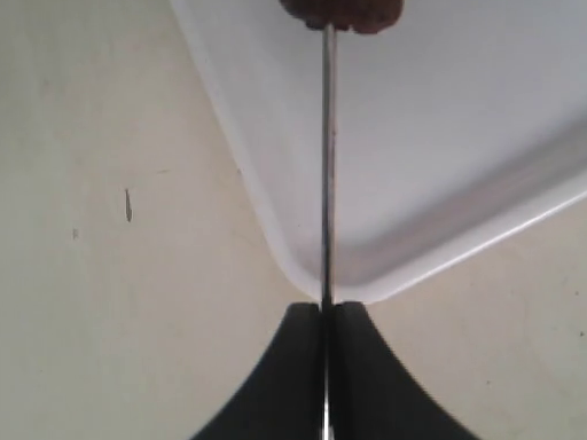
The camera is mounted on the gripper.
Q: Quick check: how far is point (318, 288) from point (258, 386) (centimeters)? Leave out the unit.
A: 10.8
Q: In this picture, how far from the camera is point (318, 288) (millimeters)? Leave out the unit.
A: 192
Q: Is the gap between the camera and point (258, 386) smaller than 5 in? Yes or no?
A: Yes
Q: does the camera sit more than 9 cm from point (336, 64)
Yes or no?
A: Yes
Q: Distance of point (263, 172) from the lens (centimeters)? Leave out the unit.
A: 20.9
